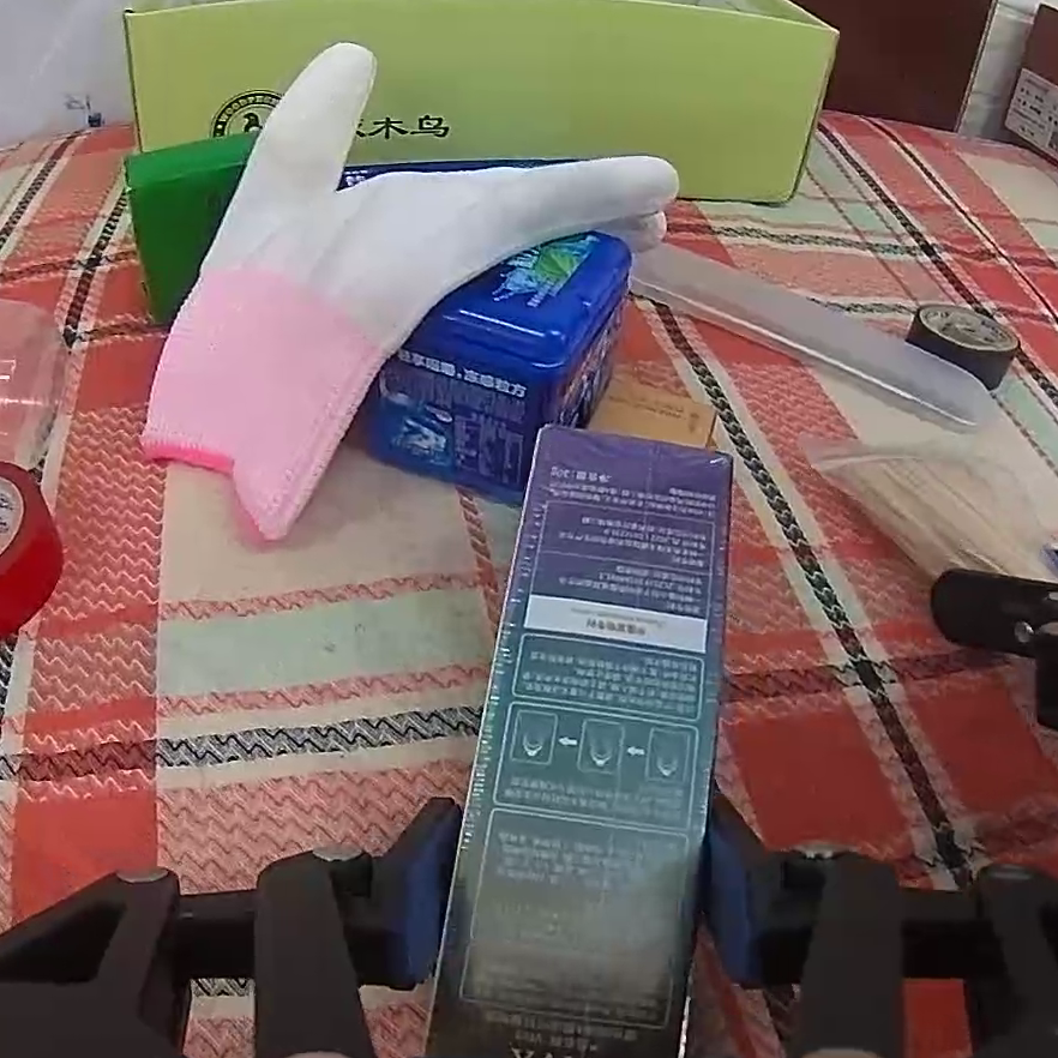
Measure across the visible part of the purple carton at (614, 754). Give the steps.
True size: about 3.7 cm
Opposite edges: (479, 739), (712, 765)
Size in pixels = sqrt((712 - 479)^2 + (765 - 739)^2) = 234 px
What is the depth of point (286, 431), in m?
0.198
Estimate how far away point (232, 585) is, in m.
0.201
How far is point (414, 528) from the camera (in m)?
0.219
